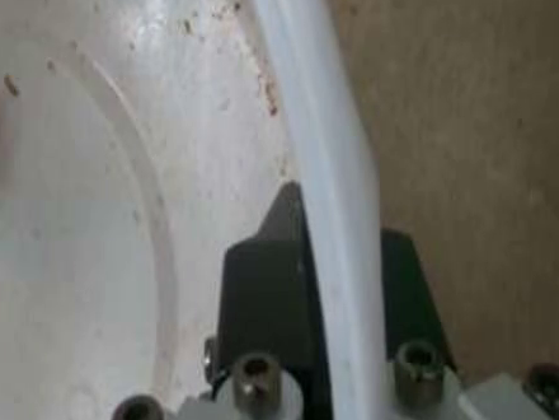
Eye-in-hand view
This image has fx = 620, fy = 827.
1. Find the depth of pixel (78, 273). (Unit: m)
Roughly 0.190 m.
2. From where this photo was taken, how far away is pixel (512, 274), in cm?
Roughly 71.9 cm.
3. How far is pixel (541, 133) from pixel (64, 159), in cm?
Roughly 61.0 cm.
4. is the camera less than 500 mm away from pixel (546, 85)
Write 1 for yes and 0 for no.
0
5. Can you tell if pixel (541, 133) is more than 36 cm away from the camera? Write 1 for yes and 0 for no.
1
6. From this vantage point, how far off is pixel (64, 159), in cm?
Roughly 18.6 cm.
